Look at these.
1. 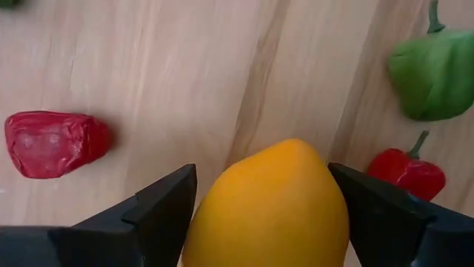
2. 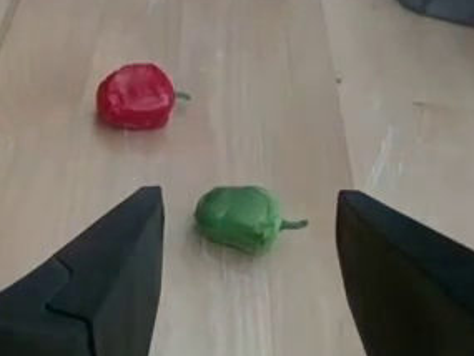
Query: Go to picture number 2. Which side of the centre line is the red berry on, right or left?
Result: left
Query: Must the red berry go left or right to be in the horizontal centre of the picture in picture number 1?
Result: right
